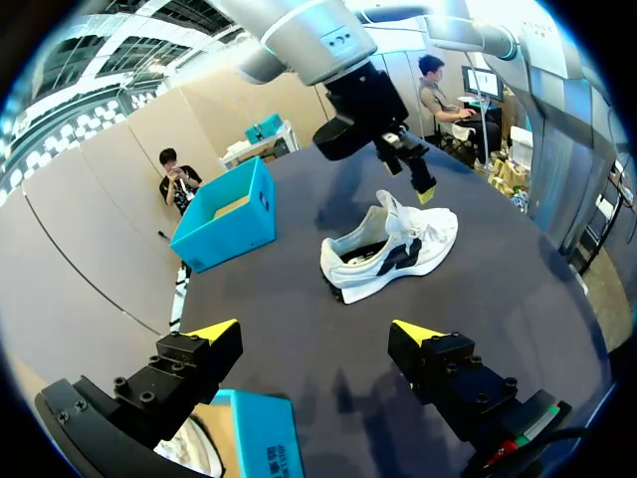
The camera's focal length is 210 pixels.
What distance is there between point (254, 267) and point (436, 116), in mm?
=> 2032 millimetres
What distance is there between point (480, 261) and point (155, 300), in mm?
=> 2114 millimetres
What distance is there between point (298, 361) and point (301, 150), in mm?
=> 984 millimetres
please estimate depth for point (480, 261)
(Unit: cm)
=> 32.2 centimetres
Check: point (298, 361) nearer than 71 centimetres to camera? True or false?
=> true
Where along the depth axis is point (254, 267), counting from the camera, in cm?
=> 53.4 centimetres
